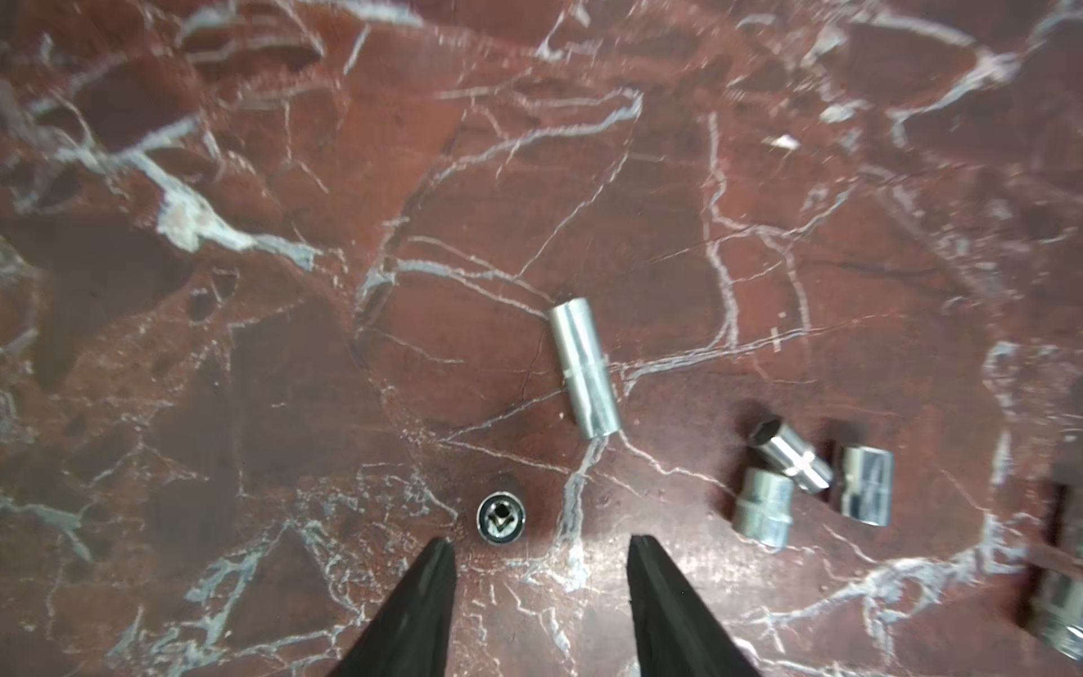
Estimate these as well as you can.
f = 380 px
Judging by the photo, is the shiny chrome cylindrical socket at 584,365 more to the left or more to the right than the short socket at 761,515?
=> left
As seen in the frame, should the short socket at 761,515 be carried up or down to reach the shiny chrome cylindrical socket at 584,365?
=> up
